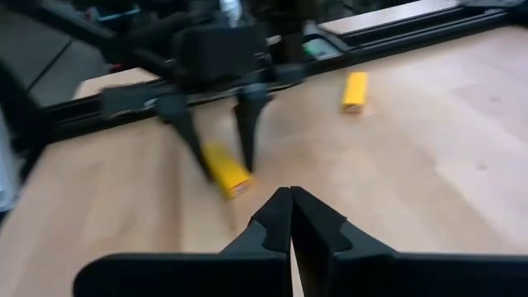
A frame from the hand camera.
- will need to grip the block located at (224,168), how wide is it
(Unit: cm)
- 2.7cm
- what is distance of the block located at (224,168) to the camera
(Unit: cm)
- 25.7cm
